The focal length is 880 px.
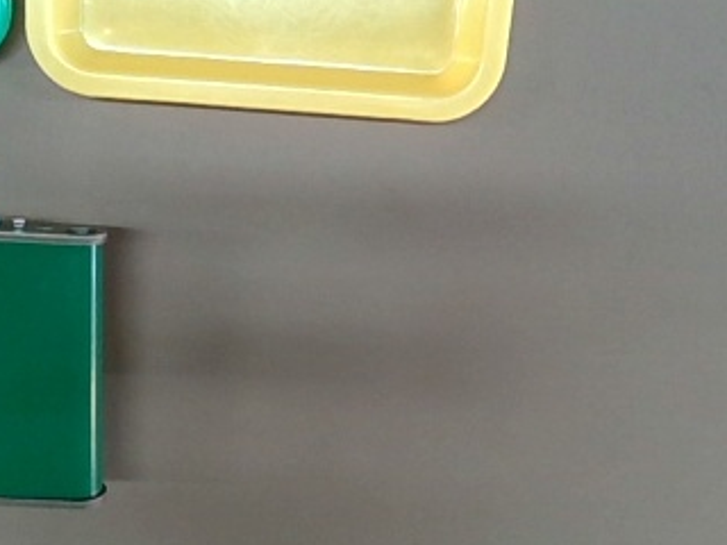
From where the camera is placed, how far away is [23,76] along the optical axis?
498mm

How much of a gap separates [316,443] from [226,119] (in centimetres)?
21.5

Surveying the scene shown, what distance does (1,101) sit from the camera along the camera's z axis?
0.500 m

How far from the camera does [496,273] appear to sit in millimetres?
550

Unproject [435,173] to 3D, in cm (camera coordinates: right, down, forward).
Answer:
(4.2, -5.9, 53.2)

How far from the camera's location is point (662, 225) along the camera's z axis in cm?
55.2

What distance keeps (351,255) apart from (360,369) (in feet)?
0.243

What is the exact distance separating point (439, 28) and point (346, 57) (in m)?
0.056

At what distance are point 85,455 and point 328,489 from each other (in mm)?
166

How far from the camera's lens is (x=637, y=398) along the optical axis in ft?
1.899

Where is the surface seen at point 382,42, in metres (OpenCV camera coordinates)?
(0.010, -0.134, 0.511)

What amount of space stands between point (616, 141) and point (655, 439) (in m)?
0.198

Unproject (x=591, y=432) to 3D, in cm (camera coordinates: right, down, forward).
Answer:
(14.7, 10.4, 58.2)

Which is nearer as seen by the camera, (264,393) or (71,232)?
(71,232)

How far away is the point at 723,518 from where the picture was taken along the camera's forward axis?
0.606m

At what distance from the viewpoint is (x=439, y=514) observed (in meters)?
0.589

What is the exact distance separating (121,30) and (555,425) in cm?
36.5

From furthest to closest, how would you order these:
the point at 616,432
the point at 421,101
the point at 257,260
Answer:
the point at 616,432 → the point at 257,260 → the point at 421,101

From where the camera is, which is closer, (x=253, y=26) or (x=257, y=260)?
(x=253, y=26)

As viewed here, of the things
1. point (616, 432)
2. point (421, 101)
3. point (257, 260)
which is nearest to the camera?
point (421, 101)

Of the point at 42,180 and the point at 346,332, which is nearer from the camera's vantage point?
the point at 42,180

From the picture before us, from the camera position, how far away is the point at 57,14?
1.557ft

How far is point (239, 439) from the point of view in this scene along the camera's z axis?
56.4cm
